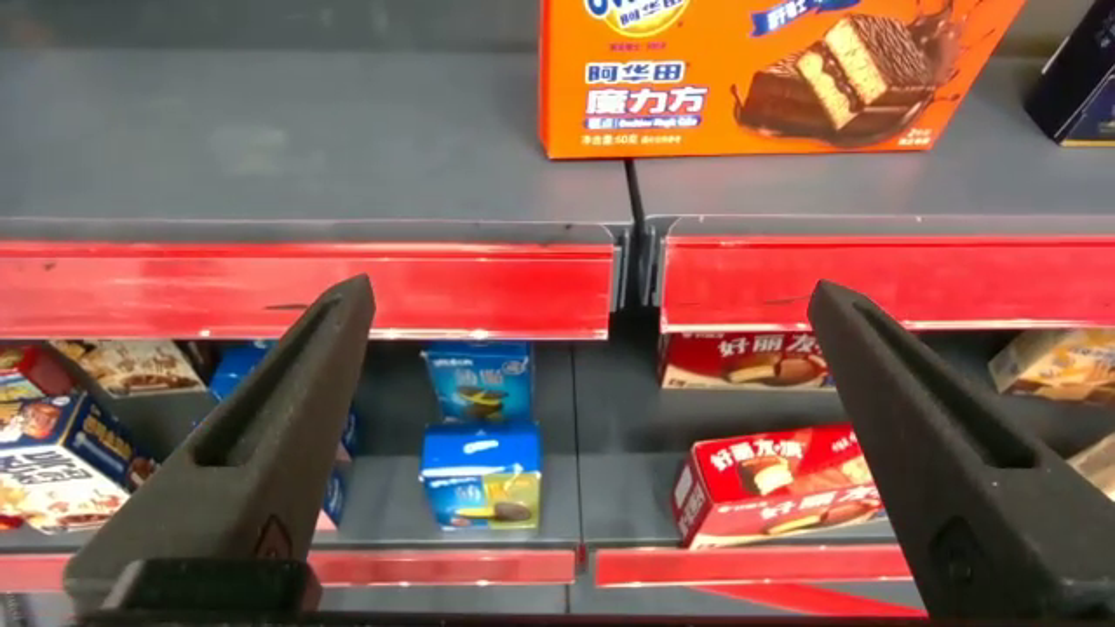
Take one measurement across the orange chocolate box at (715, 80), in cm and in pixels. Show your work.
Real span ≈ 17.5 cm
Endpoints: (539, 80), (974, 80)
Apparent span = 974 - 539 = 435 px
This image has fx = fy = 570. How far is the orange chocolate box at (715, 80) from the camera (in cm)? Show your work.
Distance from the camera = focal length · real span / apparent span = 570 · 17.5 / 435 = 22.9 cm
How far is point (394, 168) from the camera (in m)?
0.246
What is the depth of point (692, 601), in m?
0.576
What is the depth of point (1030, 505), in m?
0.070
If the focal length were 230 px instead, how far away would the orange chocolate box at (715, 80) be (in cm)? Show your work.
Distance from the camera = focal length · real span / apparent span = 230 · 17.5 / 435 = 9.3 cm
